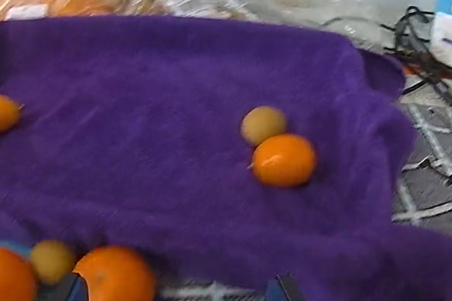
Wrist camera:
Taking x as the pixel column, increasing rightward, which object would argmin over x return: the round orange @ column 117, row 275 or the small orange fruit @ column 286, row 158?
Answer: the round orange
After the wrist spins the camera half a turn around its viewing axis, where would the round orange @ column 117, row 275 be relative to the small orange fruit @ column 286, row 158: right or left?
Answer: right
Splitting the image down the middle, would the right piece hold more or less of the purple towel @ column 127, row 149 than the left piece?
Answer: less
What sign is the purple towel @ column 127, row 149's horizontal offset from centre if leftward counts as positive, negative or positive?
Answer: positive
